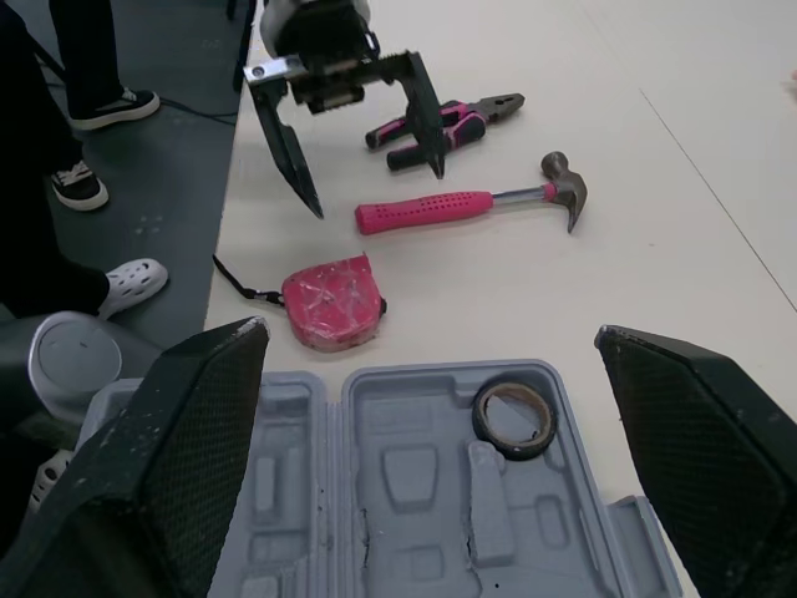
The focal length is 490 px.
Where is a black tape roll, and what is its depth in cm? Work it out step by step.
Pixel: (511, 386)
Edge pixels: (478, 393), (549, 444)
Size in the image = √((549 - 478)² + (444 - 393)²) = 87 px
Real size ≈ 4.4 cm
Distance = focal length · real size / size in the image = 490 · 4.4 / 87 = 24.8 cm
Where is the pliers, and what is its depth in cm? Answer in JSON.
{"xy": [466, 121], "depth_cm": 40.7}
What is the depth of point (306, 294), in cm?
29.6
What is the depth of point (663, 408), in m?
0.080
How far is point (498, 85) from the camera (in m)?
0.470
